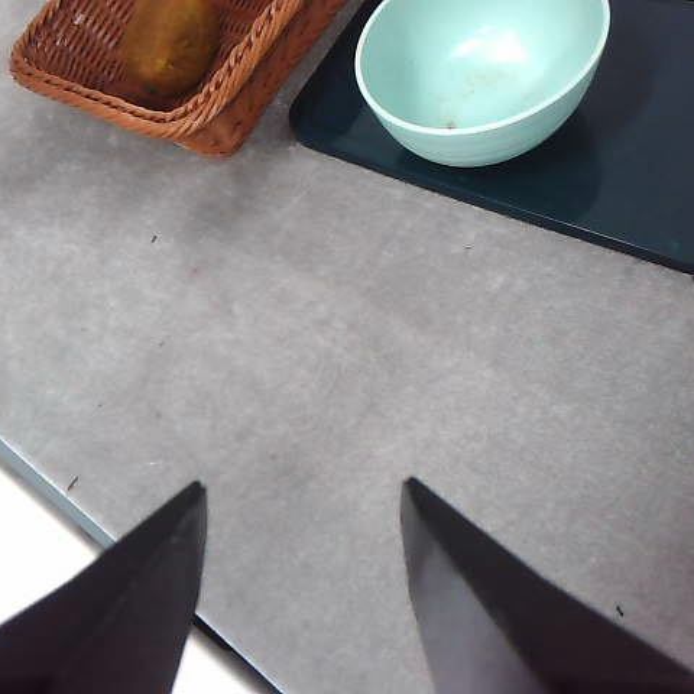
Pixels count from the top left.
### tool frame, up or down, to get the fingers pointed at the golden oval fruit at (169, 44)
Up

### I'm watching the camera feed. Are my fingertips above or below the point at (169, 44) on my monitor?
Below

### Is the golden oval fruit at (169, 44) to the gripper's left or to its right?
Left

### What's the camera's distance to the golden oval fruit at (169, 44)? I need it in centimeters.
41.7 centimeters

